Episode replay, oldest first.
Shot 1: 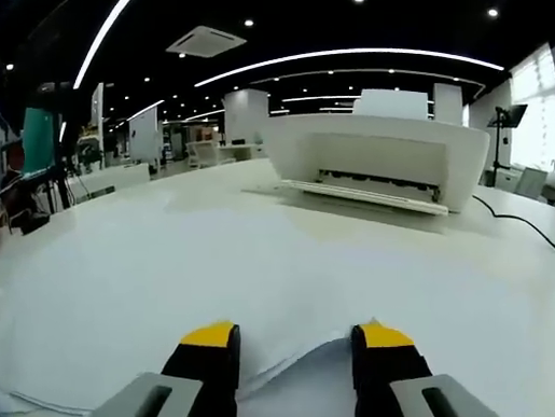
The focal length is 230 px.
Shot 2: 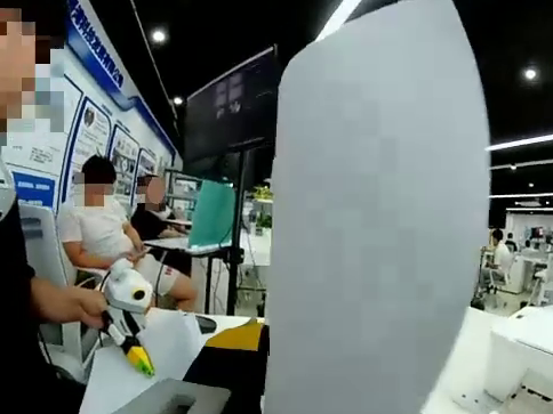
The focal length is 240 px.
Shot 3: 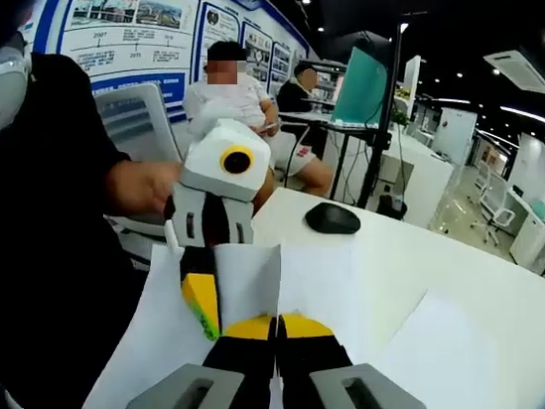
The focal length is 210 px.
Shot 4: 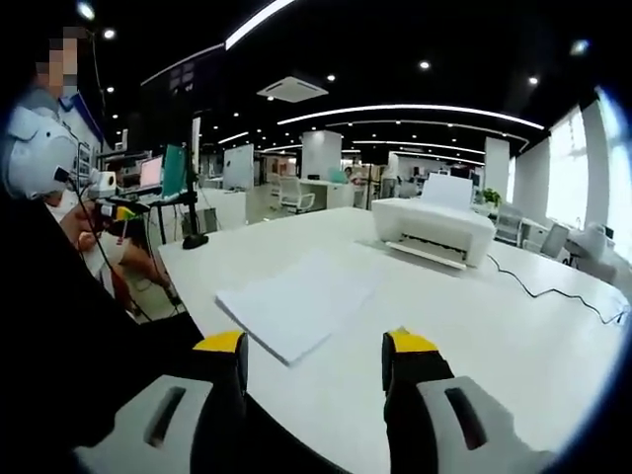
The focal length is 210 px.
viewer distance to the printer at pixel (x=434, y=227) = 0.58 metres
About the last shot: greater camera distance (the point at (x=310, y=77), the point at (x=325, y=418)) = the point at (x=310, y=77)
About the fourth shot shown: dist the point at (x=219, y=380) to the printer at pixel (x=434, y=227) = 0.67 metres
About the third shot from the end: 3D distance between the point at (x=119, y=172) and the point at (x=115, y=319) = 2.87 metres
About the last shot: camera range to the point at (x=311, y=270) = 0.50 metres
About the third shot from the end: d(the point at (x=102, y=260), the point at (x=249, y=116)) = 1.03 metres
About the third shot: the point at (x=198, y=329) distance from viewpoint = 0.17 metres
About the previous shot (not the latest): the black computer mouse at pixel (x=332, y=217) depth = 0.34 metres
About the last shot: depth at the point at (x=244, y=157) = 2.55 metres
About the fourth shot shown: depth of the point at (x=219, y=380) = 0.06 metres
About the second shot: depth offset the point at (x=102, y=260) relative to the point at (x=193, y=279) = -0.81 metres
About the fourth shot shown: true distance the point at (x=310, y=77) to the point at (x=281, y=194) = 2.21 metres
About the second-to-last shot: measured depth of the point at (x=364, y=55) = 0.45 metres
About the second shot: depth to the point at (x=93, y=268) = 0.95 metres
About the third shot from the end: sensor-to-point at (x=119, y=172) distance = 2.51 metres
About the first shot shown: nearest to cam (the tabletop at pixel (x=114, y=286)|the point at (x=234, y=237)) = the tabletop at pixel (x=114, y=286)
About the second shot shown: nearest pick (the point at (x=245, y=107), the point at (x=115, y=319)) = the point at (x=115, y=319)
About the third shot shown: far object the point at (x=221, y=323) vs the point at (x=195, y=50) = the point at (x=195, y=50)
